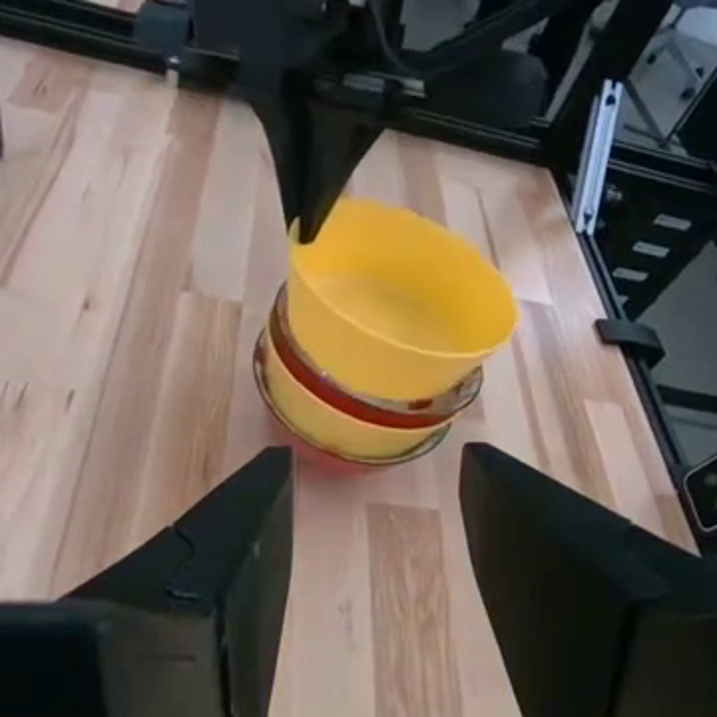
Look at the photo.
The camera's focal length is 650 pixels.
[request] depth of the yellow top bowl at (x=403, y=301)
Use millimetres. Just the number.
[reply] 366
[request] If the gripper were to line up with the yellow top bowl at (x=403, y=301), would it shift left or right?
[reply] right
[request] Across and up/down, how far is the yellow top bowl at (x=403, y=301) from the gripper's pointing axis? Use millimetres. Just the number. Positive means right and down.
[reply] 33, 36
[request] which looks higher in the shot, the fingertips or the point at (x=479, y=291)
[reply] the point at (x=479, y=291)
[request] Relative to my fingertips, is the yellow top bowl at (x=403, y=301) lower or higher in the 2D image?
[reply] higher
